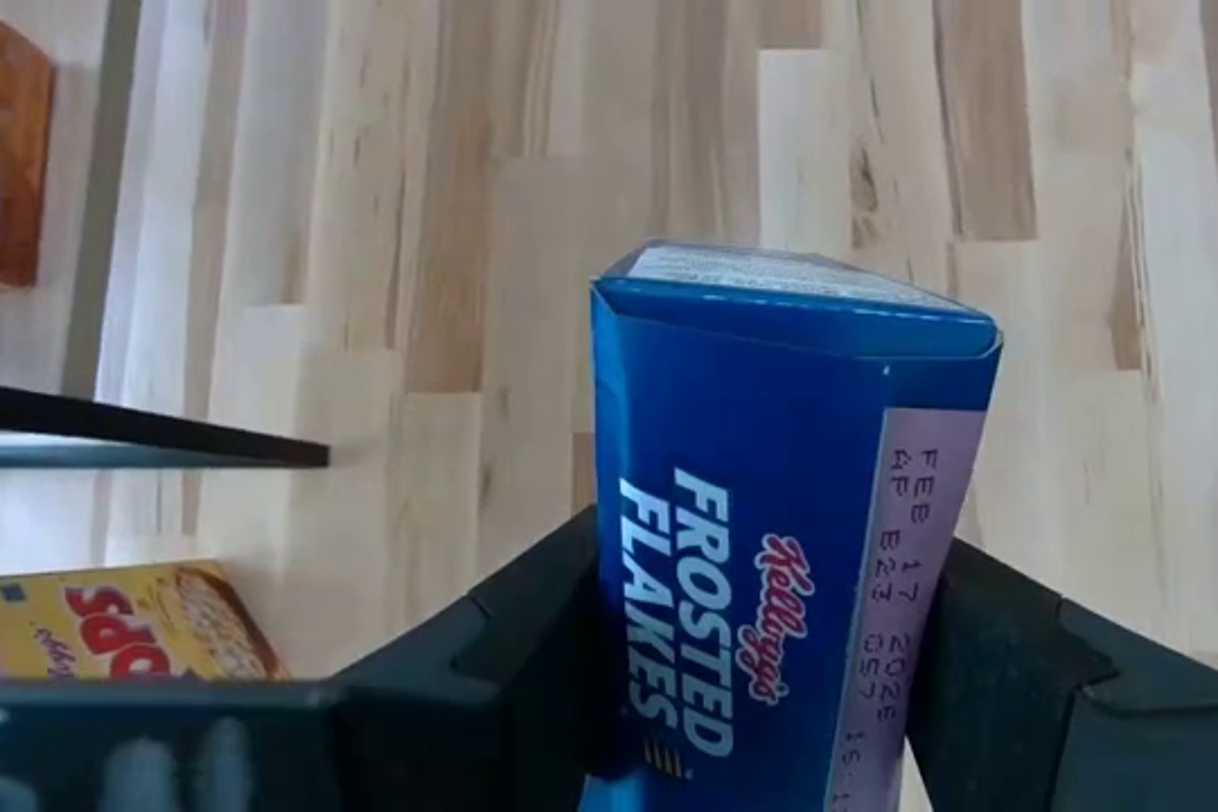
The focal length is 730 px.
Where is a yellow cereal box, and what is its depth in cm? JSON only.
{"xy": [129, 621], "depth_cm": 27.1}
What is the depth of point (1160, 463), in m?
0.332
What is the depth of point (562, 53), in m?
0.371
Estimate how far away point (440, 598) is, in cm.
33.6
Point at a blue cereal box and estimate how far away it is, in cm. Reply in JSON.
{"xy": [797, 373], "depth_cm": 7.2}
